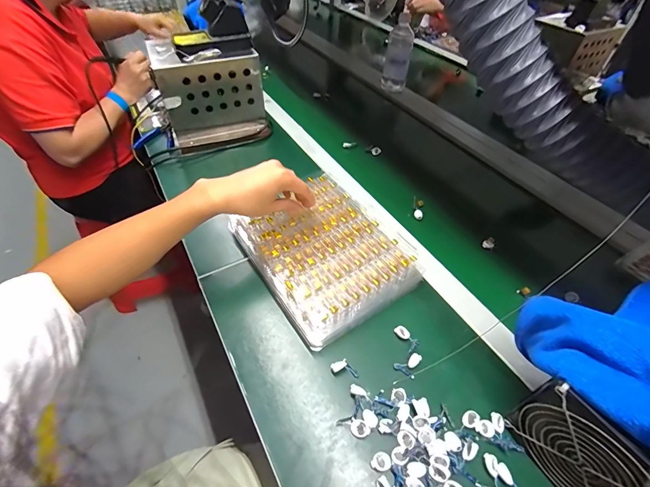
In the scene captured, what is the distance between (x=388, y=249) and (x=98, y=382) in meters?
0.972

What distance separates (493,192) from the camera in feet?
4.186

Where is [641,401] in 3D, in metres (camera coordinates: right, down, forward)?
(0.233, 0.116, 0.240)

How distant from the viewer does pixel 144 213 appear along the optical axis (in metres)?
0.410

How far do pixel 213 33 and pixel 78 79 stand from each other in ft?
1.106

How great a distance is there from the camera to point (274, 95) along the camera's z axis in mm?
1100

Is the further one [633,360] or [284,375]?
[284,375]

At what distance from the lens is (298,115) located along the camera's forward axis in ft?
3.903

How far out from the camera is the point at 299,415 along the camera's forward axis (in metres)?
0.364

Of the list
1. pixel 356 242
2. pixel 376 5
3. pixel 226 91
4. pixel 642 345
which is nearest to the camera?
pixel 642 345

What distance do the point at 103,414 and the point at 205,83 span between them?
3.099 ft

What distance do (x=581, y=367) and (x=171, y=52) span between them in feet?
2.612

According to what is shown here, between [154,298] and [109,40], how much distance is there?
34.43 inches

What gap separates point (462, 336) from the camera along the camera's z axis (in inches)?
17.45

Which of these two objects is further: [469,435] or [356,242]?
[356,242]

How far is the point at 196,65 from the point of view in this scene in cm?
63.2

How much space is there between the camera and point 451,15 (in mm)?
313

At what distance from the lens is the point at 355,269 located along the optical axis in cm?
45.3

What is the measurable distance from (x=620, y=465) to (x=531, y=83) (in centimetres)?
34.1

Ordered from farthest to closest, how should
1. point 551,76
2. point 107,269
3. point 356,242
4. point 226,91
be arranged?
point 226,91, point 356,242, point 107,269, point 551,76

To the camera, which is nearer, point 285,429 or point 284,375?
point 285,429

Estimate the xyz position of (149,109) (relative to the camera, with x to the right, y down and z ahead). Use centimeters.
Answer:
(-41.8, -31.8, 77.6)

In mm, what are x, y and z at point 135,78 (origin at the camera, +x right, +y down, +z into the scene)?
(-462, -404, 798)
